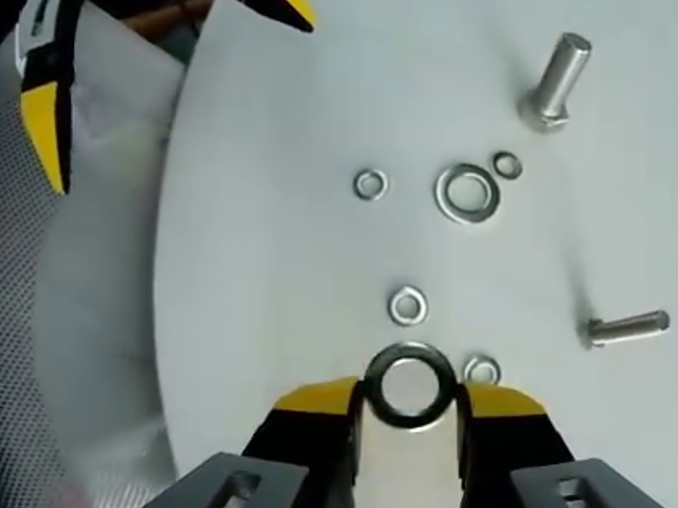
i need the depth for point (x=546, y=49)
I'd estimate 18.9 centimeters.
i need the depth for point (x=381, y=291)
I'd estimate 16.3 centimeters.
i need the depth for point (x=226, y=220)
I'd estimate 19.1 centimeters.
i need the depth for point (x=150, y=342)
I'd estimate 19.5 centimeters.
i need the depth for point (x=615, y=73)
I'd estimate 17.4 centimeters.
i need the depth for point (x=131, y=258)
I'd estimate 20.5 centimeters.
